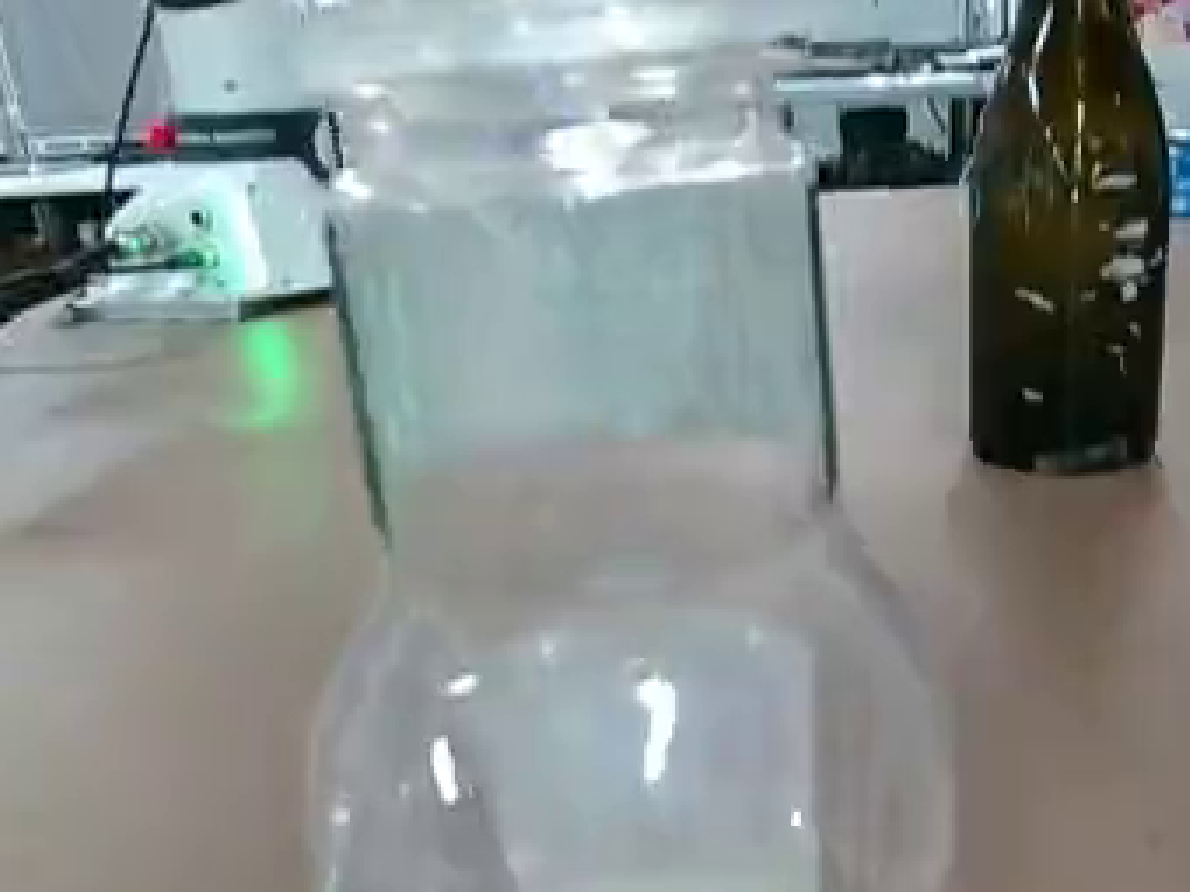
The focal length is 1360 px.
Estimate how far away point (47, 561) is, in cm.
54.9
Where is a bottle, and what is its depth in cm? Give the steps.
Position in the image: (1069, 162)
Edge pixels: (985, 118), (1160, 118)
Size in the image = 1160 - 985 = 175 px
Physical size ≈ 7.2 cm
Depth = focal length * physical size / size in the image = 1360 * 7.2 / 175 = 56.0 cm
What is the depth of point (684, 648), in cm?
10.9
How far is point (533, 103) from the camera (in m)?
0.098
